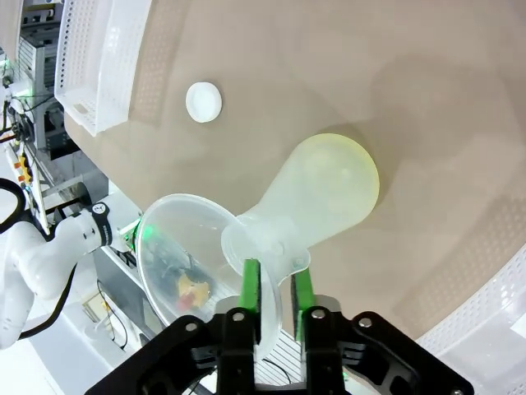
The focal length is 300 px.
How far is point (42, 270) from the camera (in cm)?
52.1
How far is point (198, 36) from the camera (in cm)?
34.7
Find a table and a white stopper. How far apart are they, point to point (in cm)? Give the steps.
Table: pixel (410, 81), depth ≈ 24.1 cm
White stopper: pixel (203, 102), depth ≈ 37.2 cm
Difference in the image plane ≈ 21.8 cm
Depth difference = 37.2 − 24.1 = 13.1 cm
Straight-line distance = √(difference in the image plane² + depth difference²) = √(21.8² + 13.1²) = 25.4 cm
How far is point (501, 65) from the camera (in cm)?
18.5
